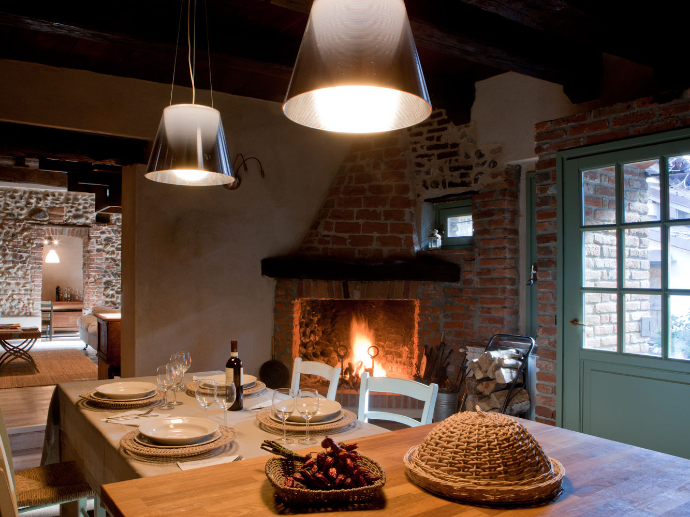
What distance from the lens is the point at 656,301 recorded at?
9.06 ft

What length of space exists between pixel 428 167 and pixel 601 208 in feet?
5.38

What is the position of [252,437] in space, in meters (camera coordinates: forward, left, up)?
(1.76, 0.31, -0.60)

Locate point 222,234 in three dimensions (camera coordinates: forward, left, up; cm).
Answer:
(423, 98, 19)

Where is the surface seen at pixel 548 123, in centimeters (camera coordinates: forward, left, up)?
(327, -124, 82)

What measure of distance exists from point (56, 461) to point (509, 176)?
10.9 ft

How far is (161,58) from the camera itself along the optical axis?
3.47 meters

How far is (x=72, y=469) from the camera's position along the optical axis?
7.52 ft

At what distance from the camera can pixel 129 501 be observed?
1.06 m

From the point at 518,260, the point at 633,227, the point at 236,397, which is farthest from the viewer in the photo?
the point at 518,260

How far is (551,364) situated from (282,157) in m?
2.66

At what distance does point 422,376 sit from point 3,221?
8868 millimetres

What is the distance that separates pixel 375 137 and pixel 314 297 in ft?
4.80

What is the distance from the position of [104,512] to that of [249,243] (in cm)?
238

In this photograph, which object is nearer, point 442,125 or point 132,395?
point 132,395

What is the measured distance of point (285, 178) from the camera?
4517mm

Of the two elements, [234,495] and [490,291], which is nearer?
[234,495]

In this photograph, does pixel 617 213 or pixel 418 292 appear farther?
pixel 418 292

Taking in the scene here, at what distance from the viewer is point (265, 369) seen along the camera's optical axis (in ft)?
14.4

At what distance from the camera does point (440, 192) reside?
430 centimetres

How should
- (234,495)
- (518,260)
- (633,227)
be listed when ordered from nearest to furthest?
1. (234,495)
2. (633,227)
3. (518,260)

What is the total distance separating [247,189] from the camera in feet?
14.2

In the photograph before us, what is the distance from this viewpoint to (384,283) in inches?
173
